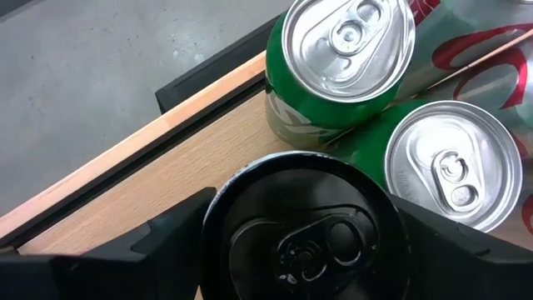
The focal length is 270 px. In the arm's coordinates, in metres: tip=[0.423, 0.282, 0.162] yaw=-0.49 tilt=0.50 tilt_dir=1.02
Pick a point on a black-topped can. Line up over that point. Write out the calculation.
Black-topped can: at (304, 237)
Spot straight below the gripper: (293, 199)
Offset right in the image ≈ -0.002 m
Offset up in the image ≈ -0.010 m
Image right, in the arm's axes = (cos(yaw), sin(yaw)) = (cos(-0.49), sin(-0.49)) = (0.882, -0.471)
Image up, in the arm's axes = (-sin(yaw), cos(yaw)) = (0.471, 0.882)
Move = offset right · image right + offset up · image up = -0.002 · (0.882, -0.471) + (-0.010) · (0.471, 0.882) = (-0.006, -0.008) m
Goal = tip + move = (0.423, 0.282) + (-0.006, -0.008) = (0.417, 0.274) m
Distance to move = √((-0.006)² + (-0.008)²) = 0.010 m
Lined up before the move (within 0.02 m)? 0.010 < 0.02, so yes
